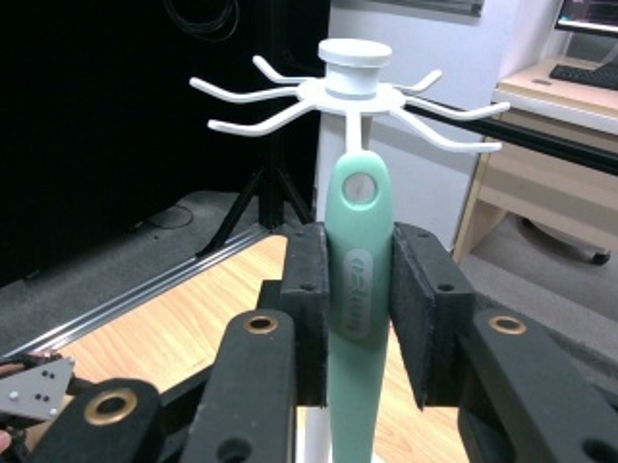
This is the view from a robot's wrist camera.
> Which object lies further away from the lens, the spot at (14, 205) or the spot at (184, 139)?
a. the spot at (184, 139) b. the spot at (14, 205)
a. the spot at (184, 139)
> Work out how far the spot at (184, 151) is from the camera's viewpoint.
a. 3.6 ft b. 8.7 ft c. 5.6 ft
c. 5.6 ft
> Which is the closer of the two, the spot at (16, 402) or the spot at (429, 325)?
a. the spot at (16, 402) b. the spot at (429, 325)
b. the spot at (429, 325)
